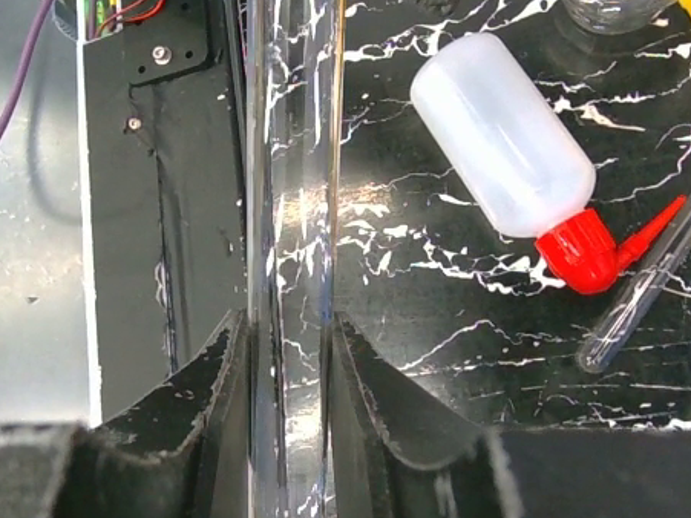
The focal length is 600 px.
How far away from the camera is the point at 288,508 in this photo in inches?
5.36

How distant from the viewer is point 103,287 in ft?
1.383

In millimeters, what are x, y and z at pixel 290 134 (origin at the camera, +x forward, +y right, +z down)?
(122, -11, -26)

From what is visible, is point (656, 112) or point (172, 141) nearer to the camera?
point (656, 112)

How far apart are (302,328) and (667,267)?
274 millimetres

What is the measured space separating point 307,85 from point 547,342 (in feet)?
0.877

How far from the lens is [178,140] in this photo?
42.4 centimetres

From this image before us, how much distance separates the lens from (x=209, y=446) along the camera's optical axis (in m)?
0.076

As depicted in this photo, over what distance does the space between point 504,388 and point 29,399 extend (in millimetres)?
332

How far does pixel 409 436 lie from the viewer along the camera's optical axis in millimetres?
75

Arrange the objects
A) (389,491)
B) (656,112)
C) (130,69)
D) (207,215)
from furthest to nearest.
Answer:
(130,69), (207,215), (656,112), (389,491)

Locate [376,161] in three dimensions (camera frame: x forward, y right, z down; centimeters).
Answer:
(38.7, 1.9, -6.3)

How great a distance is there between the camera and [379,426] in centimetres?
7.8

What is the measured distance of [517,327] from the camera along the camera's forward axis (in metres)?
0.351

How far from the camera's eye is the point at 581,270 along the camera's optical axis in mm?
310

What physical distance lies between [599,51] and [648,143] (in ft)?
0.205

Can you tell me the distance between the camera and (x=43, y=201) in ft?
1.467

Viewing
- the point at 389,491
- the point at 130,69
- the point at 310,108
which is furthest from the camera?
the point at 130,69

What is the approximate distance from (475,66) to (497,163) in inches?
2.09

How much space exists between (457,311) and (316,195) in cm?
25.3

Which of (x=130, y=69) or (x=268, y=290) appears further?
(x=130, y=69)

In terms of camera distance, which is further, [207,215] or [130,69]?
[130,69]

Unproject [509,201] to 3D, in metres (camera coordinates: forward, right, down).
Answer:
(0.317, 0.084, -0.030)
